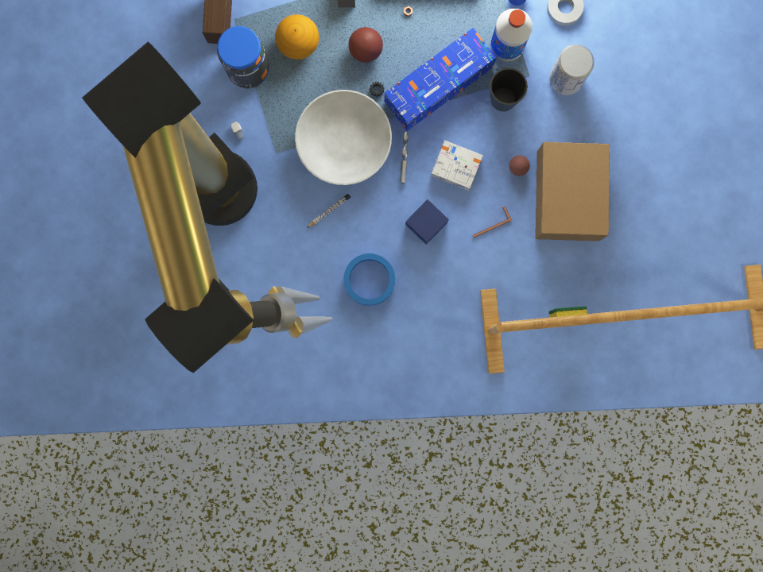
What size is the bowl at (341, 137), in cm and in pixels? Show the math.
Physical size ≈ 18.3 cm
Endpoints: (295, 137), (391, 137)
Size in the image = 391 − 295 = 96 px
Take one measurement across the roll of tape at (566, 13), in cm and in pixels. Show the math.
Physical size ≈ 6.5 cm
Endpoints: (548, 13), (581, 13)
Size in the image = 581 − 548 = 33 px
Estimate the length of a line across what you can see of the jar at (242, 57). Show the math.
Physical size ≈ 8.1 cm
Endpoints: (223, 67), (263, 47)
Size in the image = √((263 − 223)² + (67 − 47)²) = 45 px
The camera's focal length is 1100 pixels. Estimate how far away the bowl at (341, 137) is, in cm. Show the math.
Depth = focal length × physical size / size in the image = 1100 × 18.3 / 96 = 209.7 cm
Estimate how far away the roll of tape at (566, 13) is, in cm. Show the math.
Depth = focal length × physical size / size in the image = 1100 × 6.5 / 33 = 216.7 cm
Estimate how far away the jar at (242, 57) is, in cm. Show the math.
Depth = focal length × physical size / size in the image = 1100 × 8.1 / 45 = 198.0 cm
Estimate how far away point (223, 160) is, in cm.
190.9
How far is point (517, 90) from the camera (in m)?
2.10
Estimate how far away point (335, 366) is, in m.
2.10
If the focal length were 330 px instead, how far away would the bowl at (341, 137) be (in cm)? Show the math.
Depth = focal length × physical size / size in the image = 330 × 18.3 / 96 = 62.9 cm
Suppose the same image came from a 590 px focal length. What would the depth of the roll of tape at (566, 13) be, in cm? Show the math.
Depth = focal length × physical size / size in the image = 590 × 6.5 / 33 = 116.2 cm
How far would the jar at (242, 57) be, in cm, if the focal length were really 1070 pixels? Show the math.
Depth = focal length × physical size / size in the image = 1070 × 8.1 / 45 = 192.6 cm
